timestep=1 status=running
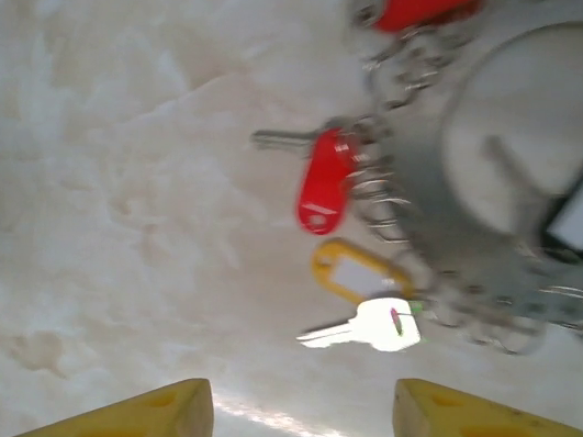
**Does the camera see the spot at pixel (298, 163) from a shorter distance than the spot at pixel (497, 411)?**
No

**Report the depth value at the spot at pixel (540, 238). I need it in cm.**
16.9 cm

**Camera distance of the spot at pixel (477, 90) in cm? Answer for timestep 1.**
17.5 cm

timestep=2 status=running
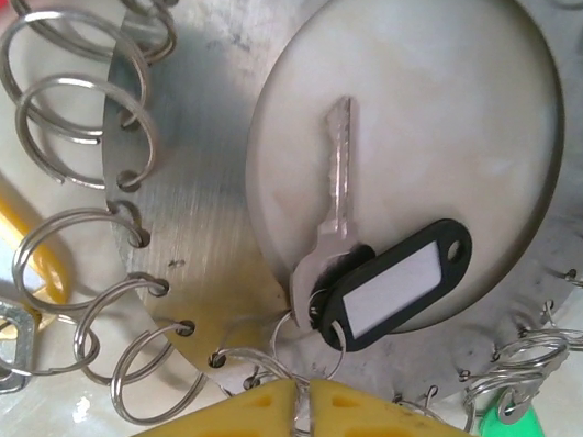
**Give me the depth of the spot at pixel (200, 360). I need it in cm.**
9.9 cm

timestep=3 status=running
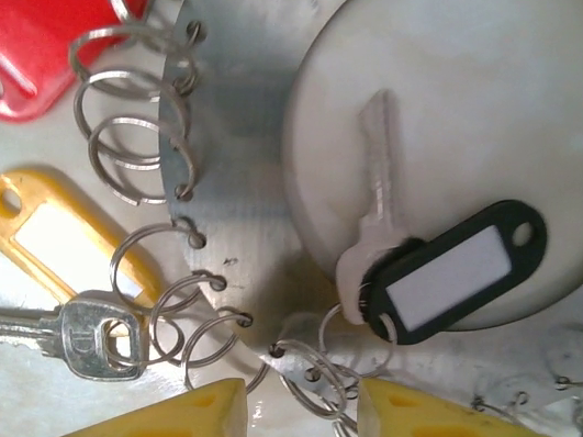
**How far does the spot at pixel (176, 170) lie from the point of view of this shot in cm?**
10.0 cm

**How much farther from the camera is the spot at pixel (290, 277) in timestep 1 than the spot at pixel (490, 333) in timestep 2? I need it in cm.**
7.3 cm

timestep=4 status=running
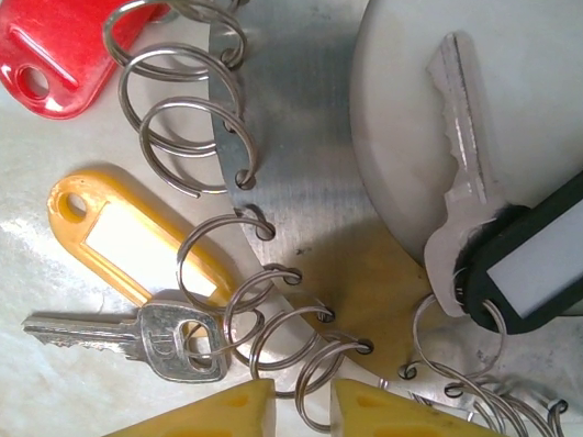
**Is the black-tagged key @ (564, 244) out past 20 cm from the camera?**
No

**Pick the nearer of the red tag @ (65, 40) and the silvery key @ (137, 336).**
The red tag

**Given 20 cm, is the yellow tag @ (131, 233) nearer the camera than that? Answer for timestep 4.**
Yes

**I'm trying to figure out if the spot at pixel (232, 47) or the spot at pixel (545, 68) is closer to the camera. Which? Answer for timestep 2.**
The spot at pixel (232, 47)

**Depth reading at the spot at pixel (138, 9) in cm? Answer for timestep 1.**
22.6 cm

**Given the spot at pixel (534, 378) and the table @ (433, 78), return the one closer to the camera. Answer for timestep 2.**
The table @ (433, 78)

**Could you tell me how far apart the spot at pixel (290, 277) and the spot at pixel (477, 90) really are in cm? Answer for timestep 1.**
11.4 cm

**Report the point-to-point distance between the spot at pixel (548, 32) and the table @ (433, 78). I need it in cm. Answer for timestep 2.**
3.5 cm

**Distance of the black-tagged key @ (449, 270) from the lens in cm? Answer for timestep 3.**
9.9 cm

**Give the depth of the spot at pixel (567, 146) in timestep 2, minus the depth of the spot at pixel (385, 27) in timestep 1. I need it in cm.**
-6.2 cm

